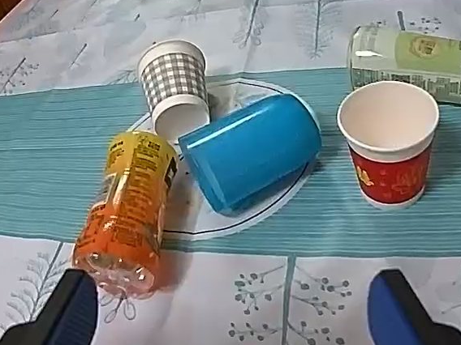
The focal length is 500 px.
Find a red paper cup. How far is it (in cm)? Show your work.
Position in the image: (385, 120)
Edges: (370, 201), (395, 80)
Size in pixels = √((395 − 370)² + (201 − 80)²) = 124 px
Actual size ≈ 9.1 cm
Depth = focal length × actual size / size in pixels = 500 × 9.1 / 124 = 36.7 cm
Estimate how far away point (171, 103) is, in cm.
43.9
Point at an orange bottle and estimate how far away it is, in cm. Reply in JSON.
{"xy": [119, 244], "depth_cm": 33.0}
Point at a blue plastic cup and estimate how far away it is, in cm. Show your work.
Position in the image: (237, 156)
Edges: (235, 111), (273, 187)
Size in pixels = √((273 − 235)² + (187 − 111)²) = 85 px
Actual size ≈ 6.7 cm
Depth = focal length × actual size / size in pixels = 500 × 6.7 / 85 = 39.4 cm
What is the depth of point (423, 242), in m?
0.34
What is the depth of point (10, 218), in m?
0.46
